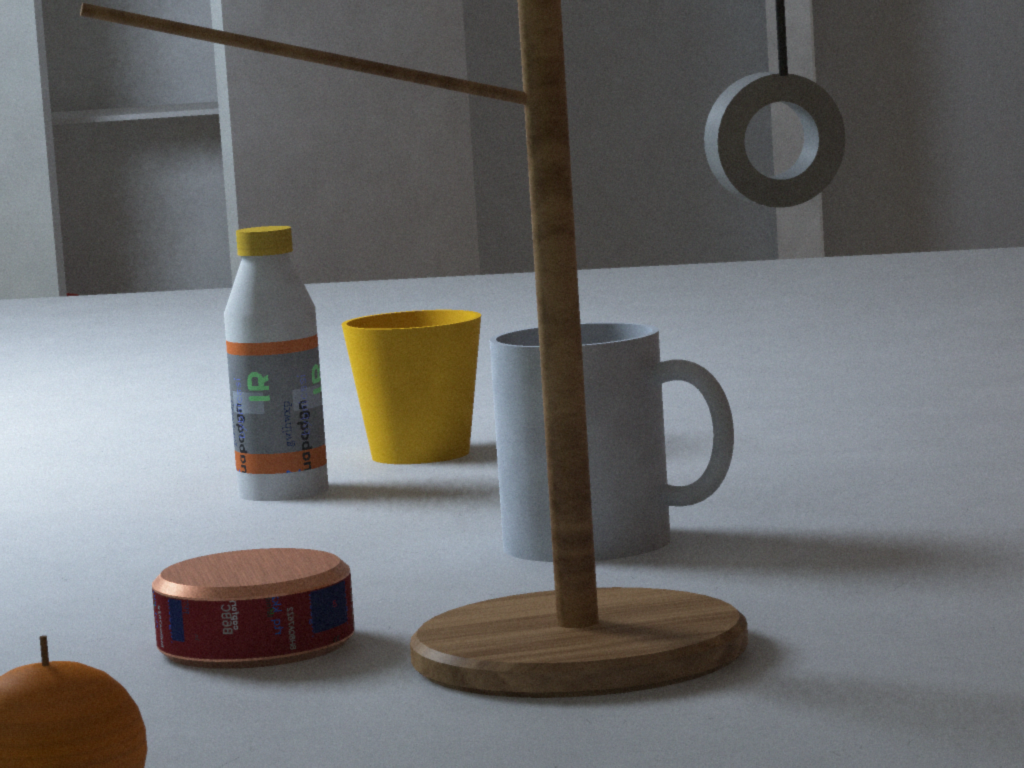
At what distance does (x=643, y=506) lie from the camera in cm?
143.8

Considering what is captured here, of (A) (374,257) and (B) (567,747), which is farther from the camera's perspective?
(A) (374,257)

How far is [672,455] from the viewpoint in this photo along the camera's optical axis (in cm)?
170.0

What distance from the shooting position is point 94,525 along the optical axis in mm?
1602

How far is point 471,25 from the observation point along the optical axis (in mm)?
4046

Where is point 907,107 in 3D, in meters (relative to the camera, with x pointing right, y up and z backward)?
(0.536, 0.375, -4.094)

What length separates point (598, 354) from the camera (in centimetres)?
141.8

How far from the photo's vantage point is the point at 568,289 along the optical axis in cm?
121.6

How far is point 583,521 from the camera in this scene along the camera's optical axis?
123.0cm

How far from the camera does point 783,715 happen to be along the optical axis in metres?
1.133

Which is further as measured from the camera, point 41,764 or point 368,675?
point 368,675

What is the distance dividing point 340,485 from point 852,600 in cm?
43.5

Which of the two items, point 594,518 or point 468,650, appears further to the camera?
point 594,518

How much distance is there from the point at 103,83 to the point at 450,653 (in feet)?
7.307

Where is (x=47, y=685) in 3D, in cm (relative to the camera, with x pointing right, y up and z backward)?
(-15.6, -10.1, -101.8)

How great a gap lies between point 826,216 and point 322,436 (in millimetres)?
2527

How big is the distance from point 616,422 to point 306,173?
161.5cm
